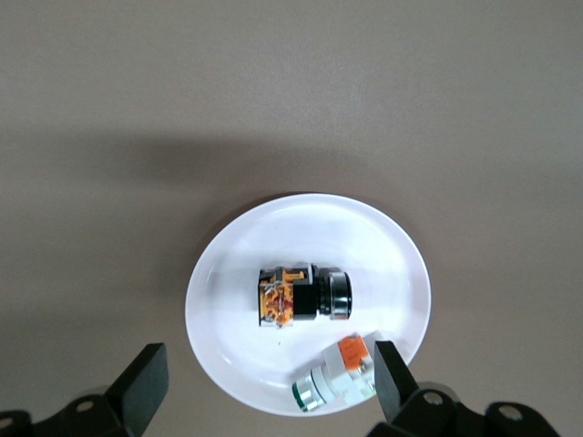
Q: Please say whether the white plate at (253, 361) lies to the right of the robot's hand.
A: no
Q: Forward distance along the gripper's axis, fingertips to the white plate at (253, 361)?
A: 116 millimeters
